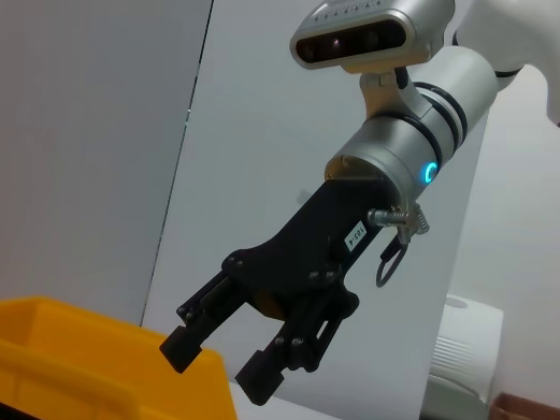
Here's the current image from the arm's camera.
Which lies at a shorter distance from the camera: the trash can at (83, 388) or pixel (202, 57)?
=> trash can at (83, 388)
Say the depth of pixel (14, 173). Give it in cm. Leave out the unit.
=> 61.3
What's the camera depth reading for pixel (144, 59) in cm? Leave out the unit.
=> 79.0
